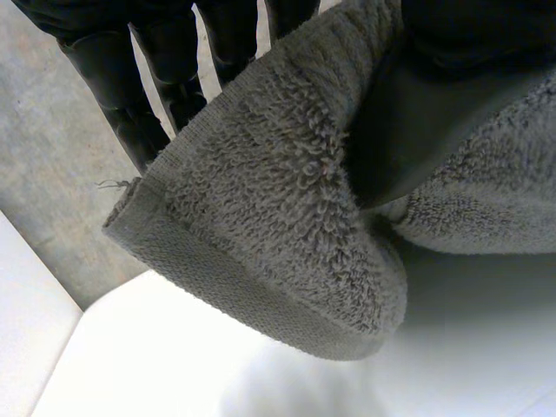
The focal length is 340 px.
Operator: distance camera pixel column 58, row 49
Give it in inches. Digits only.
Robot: 20.8
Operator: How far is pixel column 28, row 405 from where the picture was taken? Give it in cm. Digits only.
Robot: 39.0
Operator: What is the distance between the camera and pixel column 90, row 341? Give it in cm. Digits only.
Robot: 48.3
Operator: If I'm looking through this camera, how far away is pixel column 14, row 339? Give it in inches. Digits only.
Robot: 16.9
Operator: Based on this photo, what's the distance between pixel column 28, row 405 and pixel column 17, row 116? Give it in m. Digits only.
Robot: 0.419
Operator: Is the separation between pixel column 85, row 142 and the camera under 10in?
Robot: no
